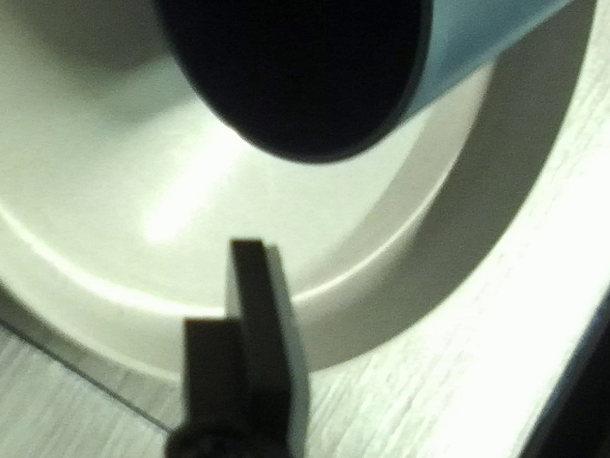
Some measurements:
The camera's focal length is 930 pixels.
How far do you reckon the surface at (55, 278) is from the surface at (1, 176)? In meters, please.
That's roughly 0.030 meters.
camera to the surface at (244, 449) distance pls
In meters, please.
0.104 meters or so.
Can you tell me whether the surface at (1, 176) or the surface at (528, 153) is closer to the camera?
The surface at (1, 176) is closer to the camera.
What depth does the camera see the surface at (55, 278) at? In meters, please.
0.240 meters or so.
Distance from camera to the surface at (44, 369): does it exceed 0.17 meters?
Yes.
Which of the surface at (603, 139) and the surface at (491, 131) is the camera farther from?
The surface at (603, 139) is more distant.
